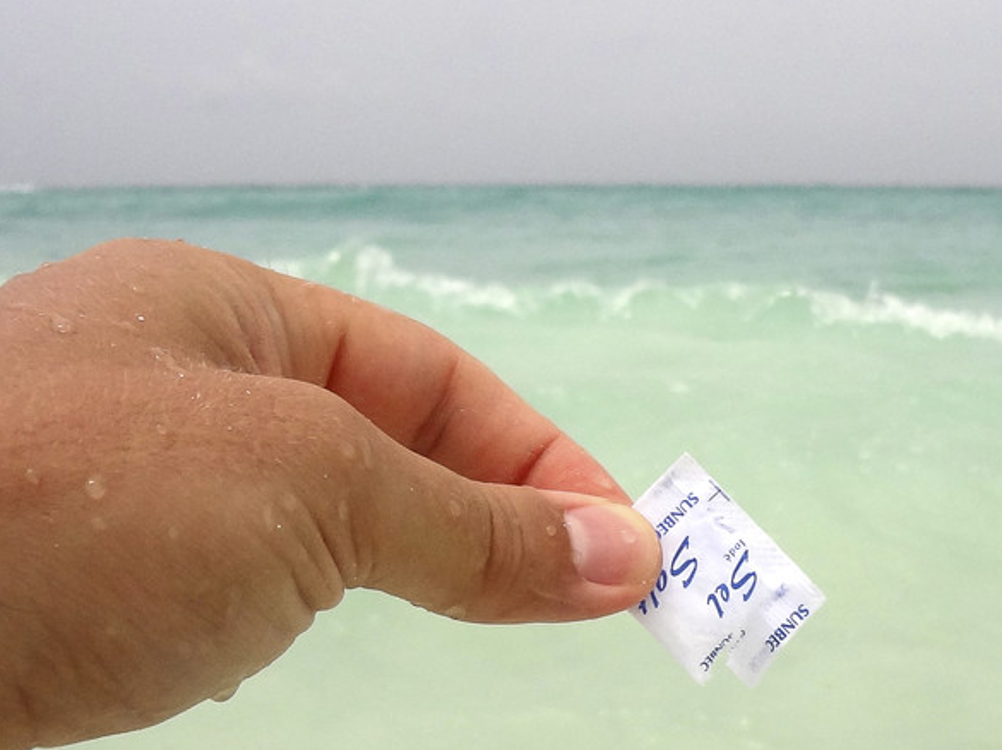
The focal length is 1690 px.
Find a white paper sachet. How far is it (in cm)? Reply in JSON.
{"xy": [718, 579], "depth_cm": 35.1}
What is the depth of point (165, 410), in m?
0.268
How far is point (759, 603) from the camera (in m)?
0.348
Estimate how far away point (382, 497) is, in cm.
28.6
